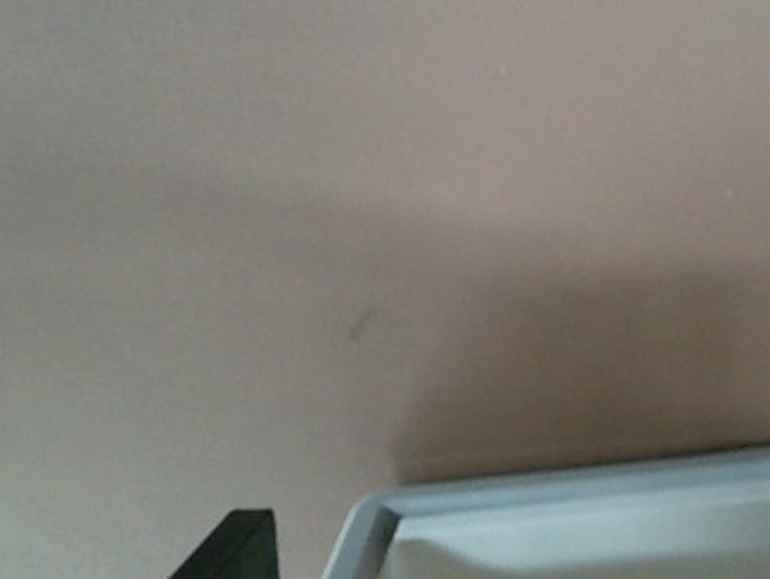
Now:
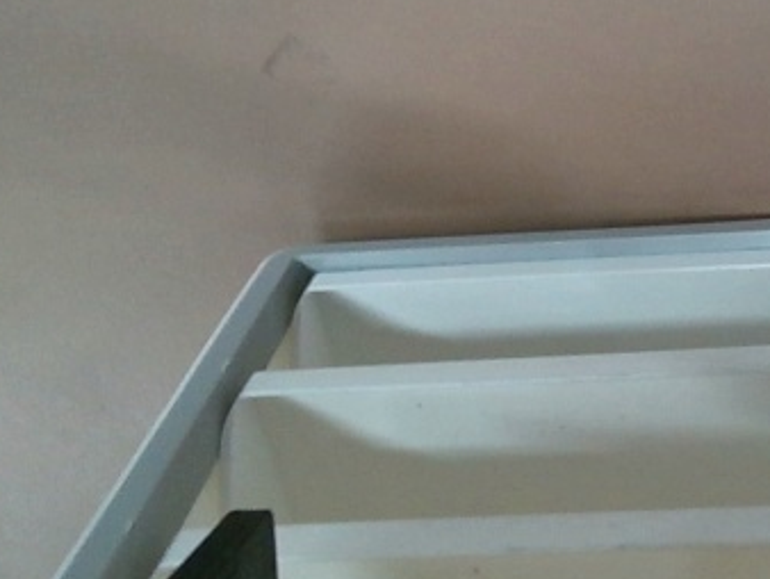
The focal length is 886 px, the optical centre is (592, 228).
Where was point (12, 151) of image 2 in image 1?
[121, 417]
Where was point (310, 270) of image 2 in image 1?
[396, 515]
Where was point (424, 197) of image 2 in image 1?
[498, 438]
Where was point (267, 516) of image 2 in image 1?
on the gripper
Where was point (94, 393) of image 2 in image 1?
out of view
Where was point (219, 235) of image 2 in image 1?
[308, 482]
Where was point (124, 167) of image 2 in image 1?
[222, 426]
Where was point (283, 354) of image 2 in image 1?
out of view
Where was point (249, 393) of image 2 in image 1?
out of view
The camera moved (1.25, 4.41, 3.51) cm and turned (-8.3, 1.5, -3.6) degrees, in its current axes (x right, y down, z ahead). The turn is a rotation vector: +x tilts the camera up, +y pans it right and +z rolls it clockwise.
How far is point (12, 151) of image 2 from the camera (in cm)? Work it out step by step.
In image 1: (121, 417)
Lens distortion: small
Without the rotation = (121, 417) rotated by (8.3, -1.5, 3.6) degrees = (93, 257)
Parallax in y = 257 − 151 = 106 px
Pixels from centre = 257 − 228 = 29 px
Depth = (focal length × move down − pixels from centre × move ahead) / parallax = (886 × 4.41 − 29 × 3.51) / 106 = (3907.26 − 101.79) / 106 = 3805.47 / 106 = 35.9 cm
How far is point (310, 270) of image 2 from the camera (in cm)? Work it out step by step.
In image 1: (396, 515)
Lens distortion: small
Without the rotation = (396, 515) rotated by (8.3, -1.5, 3.6) degrees = (365, 367)
Parallax in y = 367 − 270 = 97 px
Pixels from centre = 367 − 228 = 139 px
Depth = (focal length × move down − pixels from centre × move ahead) / parallax = (886 × 4.41 − 139 × 3.51) / 97 = (3907.26 − 487.89) / 97 = 3419.37 / 97 = 35.3 cm
